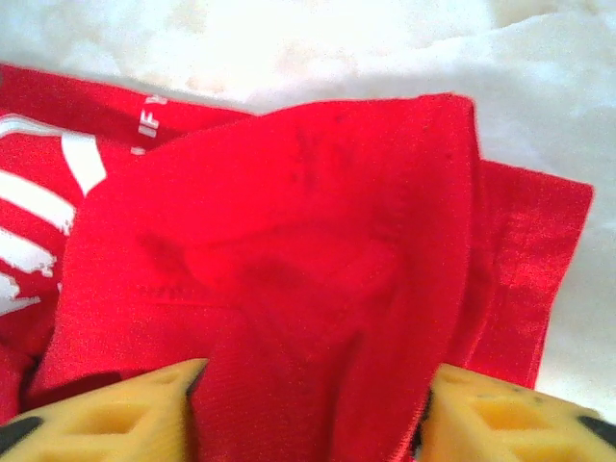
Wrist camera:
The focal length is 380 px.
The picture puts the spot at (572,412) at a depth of 0.06 m.
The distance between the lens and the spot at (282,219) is 0.12 m.
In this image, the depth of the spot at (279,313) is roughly 0.12 m.
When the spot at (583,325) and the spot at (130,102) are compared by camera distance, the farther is the spot at (130,102).
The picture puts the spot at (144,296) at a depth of 0.12 m.
